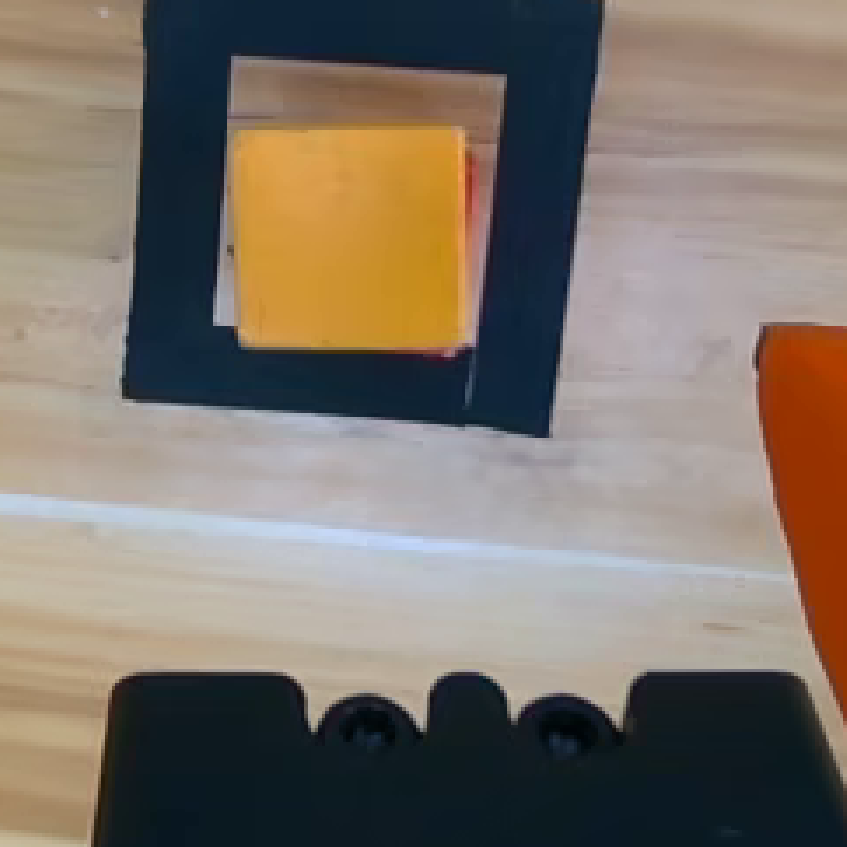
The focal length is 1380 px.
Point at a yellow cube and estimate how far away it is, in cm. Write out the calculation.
Position in the image: (348, 208)
Endpoints: (236, 239), (467, 239)
Span in the image = 467 - 236 = 231 px
Real span ~ 4.0 cm
Distance from the camera = focal length * real span / span in the image = 1380 * 4.0 / 231 = 23.9 cm
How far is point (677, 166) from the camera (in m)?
0.310
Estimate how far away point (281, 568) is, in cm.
33.4
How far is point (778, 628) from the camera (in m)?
0.328
